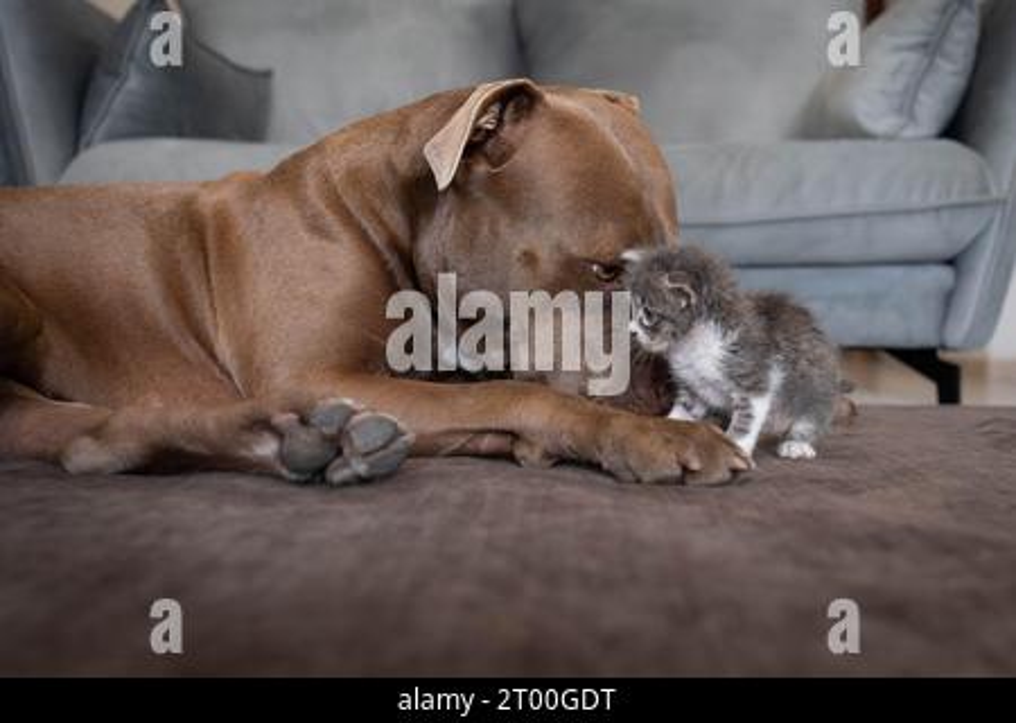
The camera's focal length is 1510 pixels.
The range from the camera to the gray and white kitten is 1010mm.
